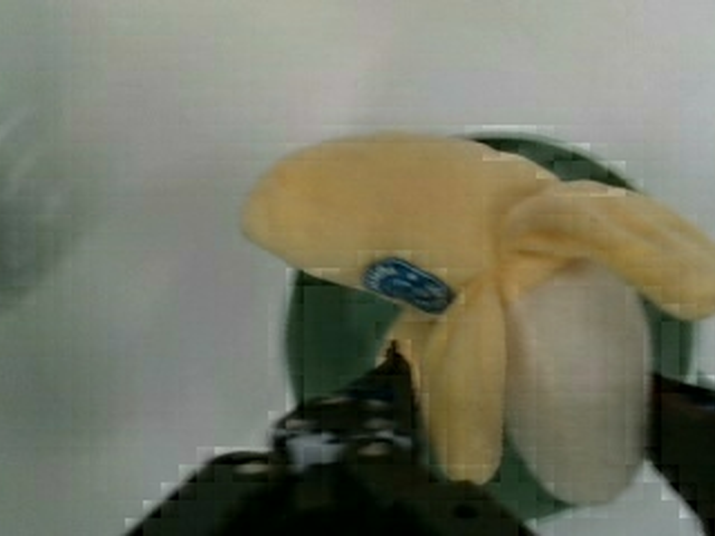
Q: Quick one: depth of the point at (43, 425), in inches? Round it.
A: about 10 in
Q: Guess how far the point at (153, 148) is from the lens. Give it in inches. Round it.
A: about 10 in
Q: What's the z-distance of the point at (119, 128) from the camera, in inches? Round it.
A: about 10 in
Q: Is the point at (74, 387) less than 20 in from the camera?
A: yep
